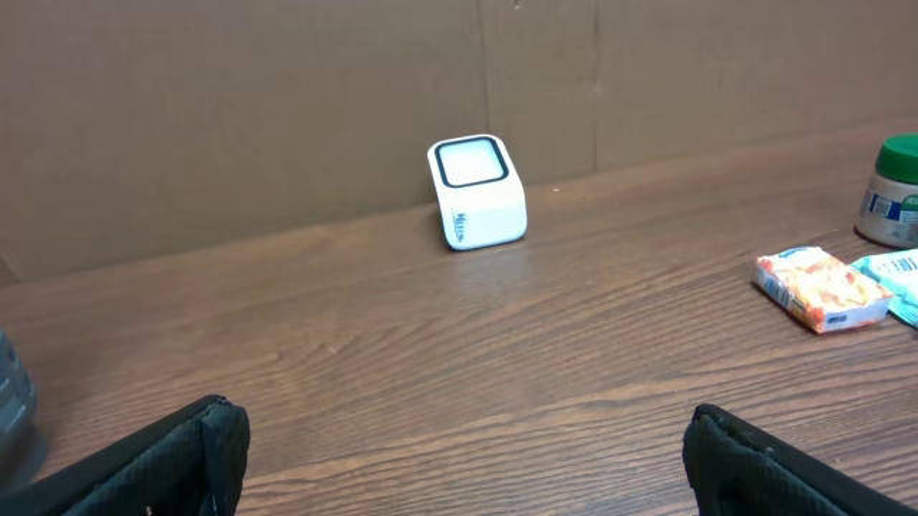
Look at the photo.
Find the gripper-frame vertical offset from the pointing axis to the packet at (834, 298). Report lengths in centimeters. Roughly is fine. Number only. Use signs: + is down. 10
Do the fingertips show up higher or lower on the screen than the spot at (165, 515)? higher
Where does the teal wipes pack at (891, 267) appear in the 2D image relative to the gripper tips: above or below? above
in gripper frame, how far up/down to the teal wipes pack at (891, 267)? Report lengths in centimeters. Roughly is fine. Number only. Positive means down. 9
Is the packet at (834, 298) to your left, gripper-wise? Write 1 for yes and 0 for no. 0
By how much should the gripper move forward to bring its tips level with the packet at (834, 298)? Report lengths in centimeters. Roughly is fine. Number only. 21
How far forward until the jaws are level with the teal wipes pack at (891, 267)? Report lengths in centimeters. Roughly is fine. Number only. 24
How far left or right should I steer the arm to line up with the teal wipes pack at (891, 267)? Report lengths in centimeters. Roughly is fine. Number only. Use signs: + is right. 33
